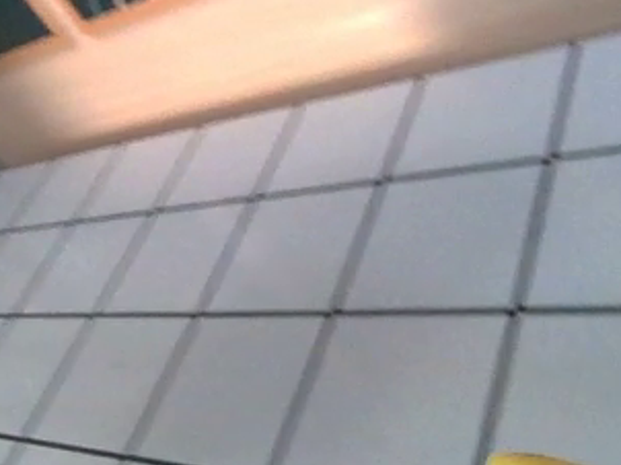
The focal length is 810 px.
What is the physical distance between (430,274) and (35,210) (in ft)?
1.437

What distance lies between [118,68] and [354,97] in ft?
0.765

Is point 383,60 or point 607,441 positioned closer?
point 607,441

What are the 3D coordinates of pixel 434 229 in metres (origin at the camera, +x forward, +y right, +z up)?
(0.462, 0.066, 0.002)

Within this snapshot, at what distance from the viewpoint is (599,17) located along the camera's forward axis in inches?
20.63

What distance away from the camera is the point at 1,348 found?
59.8 centimetres

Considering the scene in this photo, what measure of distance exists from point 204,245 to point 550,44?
259 mm

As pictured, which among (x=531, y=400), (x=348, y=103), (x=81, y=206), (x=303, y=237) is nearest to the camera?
(x=531, y=400)

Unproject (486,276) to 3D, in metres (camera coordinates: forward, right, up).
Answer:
(0.421, 0.085, -0.021)

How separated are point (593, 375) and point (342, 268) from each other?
6.23 inches

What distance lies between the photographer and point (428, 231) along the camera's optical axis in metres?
0.462

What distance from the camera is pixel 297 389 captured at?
428 millimetres

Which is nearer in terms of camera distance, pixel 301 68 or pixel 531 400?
pixel 531 400

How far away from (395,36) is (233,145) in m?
0.148

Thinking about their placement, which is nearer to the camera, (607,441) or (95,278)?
(607,441)

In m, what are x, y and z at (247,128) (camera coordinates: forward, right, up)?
(0.641, -0.050, 0.082)

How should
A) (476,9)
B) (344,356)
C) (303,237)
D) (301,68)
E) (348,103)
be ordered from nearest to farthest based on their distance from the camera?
(344,356) < (303,237) < (476,9) < (348,103) < (301,68)

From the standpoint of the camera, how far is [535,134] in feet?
1.559

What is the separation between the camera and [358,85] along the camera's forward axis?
62.5 cm

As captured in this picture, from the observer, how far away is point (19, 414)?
52.9 cm

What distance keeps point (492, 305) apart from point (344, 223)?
0.405 feet

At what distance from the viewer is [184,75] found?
0.677 m

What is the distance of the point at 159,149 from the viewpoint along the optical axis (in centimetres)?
69.5
